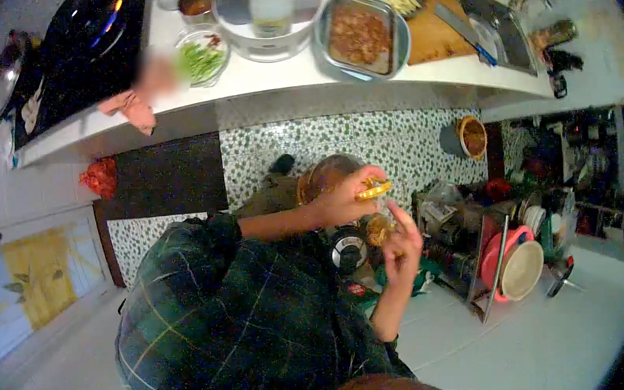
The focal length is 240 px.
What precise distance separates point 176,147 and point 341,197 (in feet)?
4.072

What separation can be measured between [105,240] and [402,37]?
6.190ft

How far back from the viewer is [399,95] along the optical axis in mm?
1369

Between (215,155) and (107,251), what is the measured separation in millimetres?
1047

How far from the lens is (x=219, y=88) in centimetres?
56.0

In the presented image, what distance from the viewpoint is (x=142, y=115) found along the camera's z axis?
52.3 cm

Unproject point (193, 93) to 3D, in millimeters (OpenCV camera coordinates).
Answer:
(-317, -271, 552)

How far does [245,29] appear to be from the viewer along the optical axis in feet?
1.405

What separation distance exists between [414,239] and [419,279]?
935 mm

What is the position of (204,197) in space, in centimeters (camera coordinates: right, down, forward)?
(-65.7, 2.0, 137.6)

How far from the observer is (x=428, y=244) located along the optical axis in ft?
3.971

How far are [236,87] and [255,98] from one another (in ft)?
2.417

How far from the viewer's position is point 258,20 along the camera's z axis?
0.367 meters

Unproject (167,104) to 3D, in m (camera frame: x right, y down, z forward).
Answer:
(-0.398, -0.248, 0.546)

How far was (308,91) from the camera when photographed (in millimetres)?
1265

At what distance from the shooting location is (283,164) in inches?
52.60

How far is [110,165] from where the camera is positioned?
40.41 inches

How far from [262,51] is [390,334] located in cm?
69.8
